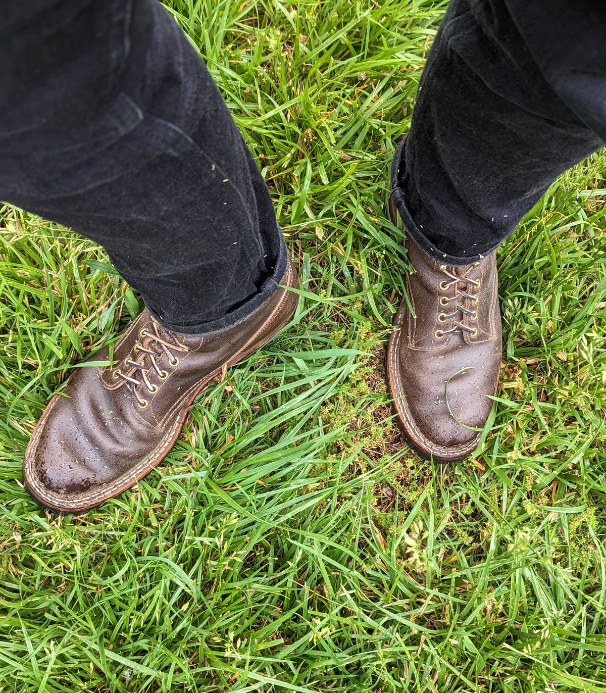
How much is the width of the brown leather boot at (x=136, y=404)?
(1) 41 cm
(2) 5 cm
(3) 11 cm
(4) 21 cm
3
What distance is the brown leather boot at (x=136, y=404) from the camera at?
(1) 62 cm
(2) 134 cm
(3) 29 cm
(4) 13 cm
1
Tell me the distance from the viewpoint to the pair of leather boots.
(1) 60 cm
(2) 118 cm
1
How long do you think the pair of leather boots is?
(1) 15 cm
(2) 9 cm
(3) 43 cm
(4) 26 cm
3
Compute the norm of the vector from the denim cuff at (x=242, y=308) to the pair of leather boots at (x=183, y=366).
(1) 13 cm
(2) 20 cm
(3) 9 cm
3
